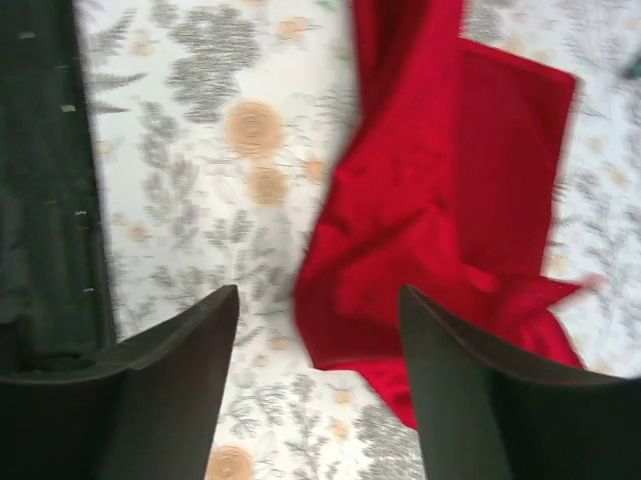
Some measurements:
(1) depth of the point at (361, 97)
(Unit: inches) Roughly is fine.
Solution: approx. 12 inches
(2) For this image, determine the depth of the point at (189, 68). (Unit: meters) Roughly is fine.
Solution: approx. 0.28 meters
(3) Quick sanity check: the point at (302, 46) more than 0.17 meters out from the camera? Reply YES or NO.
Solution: YES
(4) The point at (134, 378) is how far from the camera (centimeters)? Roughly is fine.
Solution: approx. 7 centimeters
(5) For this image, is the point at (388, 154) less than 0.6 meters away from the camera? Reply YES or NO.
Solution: YES
